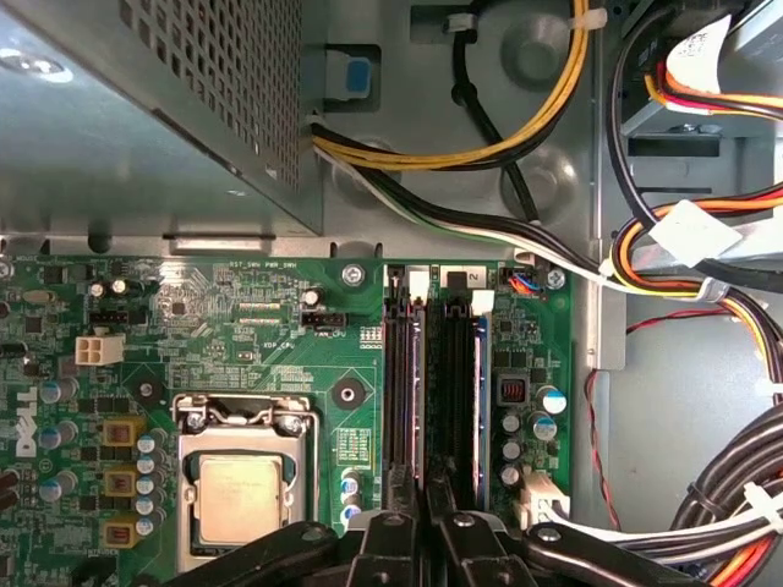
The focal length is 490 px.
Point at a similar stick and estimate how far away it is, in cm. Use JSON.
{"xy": [481, 380], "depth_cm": 15.0}
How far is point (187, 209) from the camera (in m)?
0.132
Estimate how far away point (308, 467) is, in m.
0.174
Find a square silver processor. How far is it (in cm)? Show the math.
Position in the image: (240, 494)
Edges: (197, 500), (280, 500)
Size in the image = 280 - 197 = 83 px
Actual size ≈ 3.0 cm
Depth = focal length · actual size / size in the image = 490 · 3.0 / 83 = 17.7 cm
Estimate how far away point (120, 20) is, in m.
0.055
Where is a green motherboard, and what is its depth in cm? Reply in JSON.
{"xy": [245, 318], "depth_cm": 17.7}
